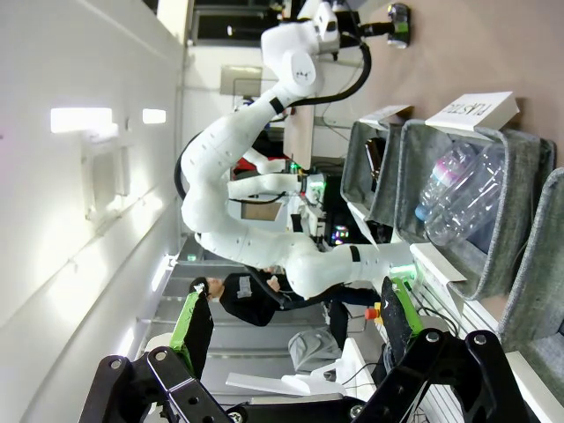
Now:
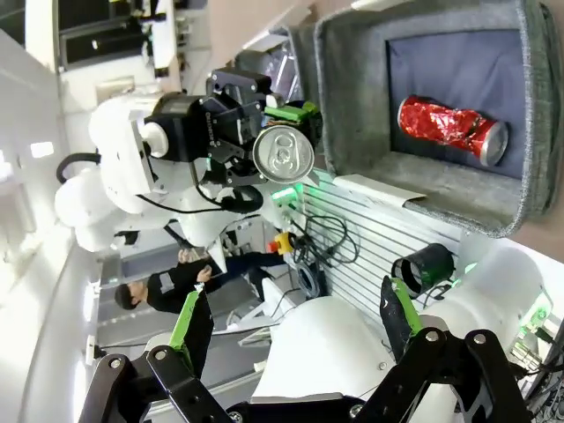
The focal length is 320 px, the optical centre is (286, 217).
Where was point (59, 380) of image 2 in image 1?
[104, 342]
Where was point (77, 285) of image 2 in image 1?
[154, 253]
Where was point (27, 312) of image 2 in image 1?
[95, 271]
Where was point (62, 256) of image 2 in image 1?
[147, 224]
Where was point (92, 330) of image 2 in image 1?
[154, 300]
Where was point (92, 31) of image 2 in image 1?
[227, 13]
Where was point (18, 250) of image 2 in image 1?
[103, 210]
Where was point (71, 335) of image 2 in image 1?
[132, 302]
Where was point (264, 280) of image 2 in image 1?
[349, 339]
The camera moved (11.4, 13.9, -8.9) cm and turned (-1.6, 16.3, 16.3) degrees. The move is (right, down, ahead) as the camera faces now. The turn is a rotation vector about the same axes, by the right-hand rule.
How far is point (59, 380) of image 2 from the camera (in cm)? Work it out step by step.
Match in image 1: (104, 342)
Lens distortion: too large to triangulate
Estimated depth ≈ 203.2 cm
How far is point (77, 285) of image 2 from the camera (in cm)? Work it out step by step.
Match in image 1: (154, 253)
Lens distortion: too large to triangulate
Estimated depth ≈ 348.3 cm
